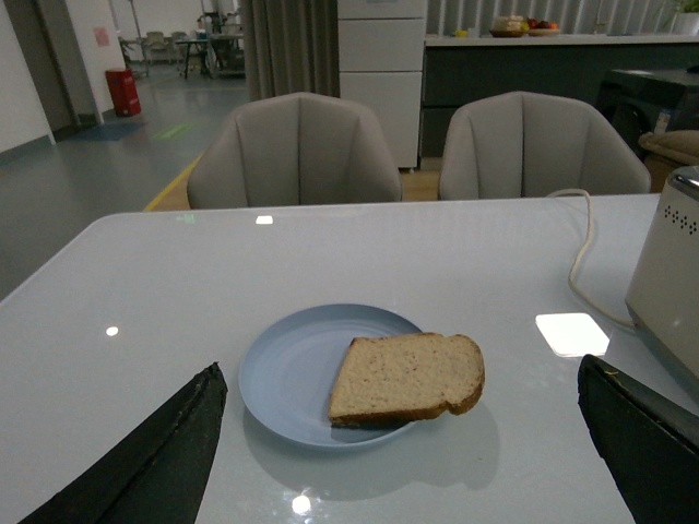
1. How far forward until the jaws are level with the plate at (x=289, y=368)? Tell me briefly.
26.4 centimeters from the fingertips.
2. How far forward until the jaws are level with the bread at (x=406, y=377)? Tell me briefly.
21.8 centimeters from the fingertips.
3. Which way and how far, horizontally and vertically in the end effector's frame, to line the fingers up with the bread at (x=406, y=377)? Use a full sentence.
The gripper should go 4.3 centimeters to the right and 21.6 centimeters down.
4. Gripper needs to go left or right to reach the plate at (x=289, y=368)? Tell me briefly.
Left, that's it.
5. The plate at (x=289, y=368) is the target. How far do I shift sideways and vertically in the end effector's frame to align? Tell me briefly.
Go 7.1 centimeters to the left and 24.9 centimeters down.
